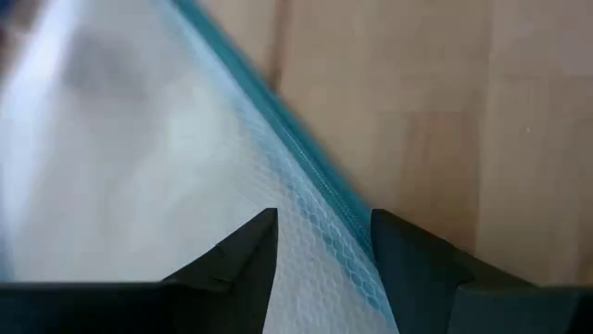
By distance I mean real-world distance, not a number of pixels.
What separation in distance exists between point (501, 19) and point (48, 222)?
0.302m

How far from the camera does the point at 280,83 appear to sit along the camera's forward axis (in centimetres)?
15.3

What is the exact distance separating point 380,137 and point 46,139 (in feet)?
0.865

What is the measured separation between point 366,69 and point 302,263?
0.091m

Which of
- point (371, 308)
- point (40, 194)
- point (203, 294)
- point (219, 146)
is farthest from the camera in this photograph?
point (40, 194)

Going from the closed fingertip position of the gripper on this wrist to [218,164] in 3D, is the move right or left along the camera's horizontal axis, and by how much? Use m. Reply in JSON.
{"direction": "left", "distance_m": 0.053}

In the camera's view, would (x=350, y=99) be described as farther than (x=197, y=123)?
No

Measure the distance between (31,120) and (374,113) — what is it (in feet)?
0.953

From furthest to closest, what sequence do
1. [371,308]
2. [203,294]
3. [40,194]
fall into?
[40,194] → [371,308] → [203,294]

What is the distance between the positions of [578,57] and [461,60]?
0.035m

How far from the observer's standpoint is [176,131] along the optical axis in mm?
178

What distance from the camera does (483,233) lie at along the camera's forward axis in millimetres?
107

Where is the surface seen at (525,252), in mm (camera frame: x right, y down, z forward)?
(77, 28, 100)

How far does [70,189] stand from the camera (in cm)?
21.6

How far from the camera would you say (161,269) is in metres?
0.166

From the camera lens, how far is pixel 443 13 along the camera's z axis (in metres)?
0.124

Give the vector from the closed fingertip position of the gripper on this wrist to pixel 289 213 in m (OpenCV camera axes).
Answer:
(-0.014, 0.001, 0.028)

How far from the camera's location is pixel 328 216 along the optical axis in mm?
129

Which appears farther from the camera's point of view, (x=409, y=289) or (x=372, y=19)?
(x=372, y=19)

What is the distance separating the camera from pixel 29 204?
23.6cm

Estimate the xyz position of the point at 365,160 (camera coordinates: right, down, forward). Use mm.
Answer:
(29, -4, 129)

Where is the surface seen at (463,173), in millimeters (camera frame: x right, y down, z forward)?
(62, 2, 112)

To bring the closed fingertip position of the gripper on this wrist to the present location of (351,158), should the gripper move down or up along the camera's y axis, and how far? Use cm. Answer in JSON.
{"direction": "up", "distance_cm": 2.4}

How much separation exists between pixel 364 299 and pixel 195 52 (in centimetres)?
16.4

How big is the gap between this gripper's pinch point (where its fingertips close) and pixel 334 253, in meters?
0.023

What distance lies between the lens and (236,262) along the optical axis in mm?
65

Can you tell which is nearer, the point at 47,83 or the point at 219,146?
the point at 219,146
